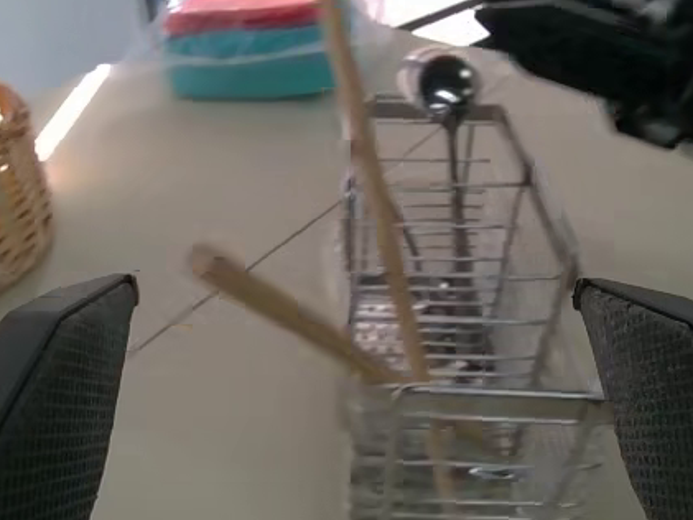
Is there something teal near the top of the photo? Yes, there is a teal item near the top of the photo.
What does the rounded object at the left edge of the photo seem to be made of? It seems to be made of woven wicker or a similar material.
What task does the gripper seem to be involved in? Placing or removing utensils
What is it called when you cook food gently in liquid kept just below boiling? Simmering
Estimate the camera's range to pixel (246, 68). I'd estimate 62.0 cm.
What's the distance from my viewpoint to the spot near (446, 86)? I'd say 33.7 cm.
